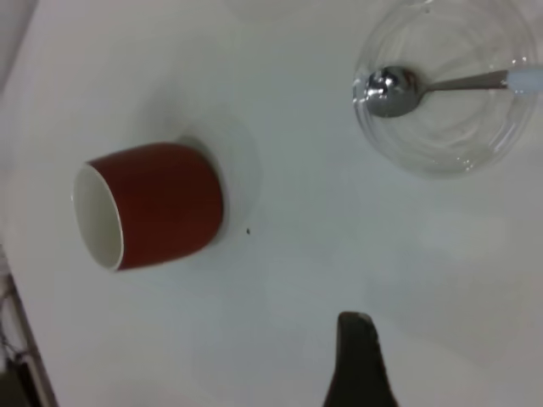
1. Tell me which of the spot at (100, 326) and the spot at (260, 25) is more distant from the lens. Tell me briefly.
Farther: the spot at (100, 326)
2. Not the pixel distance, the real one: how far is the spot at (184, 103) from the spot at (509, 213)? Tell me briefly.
Roughly 262 mm.
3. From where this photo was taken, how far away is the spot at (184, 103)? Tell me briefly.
About 414 mm from the camera.
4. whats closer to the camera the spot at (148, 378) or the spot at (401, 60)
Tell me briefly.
Closer: the spot at (401, 60)
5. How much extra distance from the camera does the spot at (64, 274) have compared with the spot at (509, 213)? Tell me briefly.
Approximately 464 mm.
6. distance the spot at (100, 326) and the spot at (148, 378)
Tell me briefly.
approx 114 mm
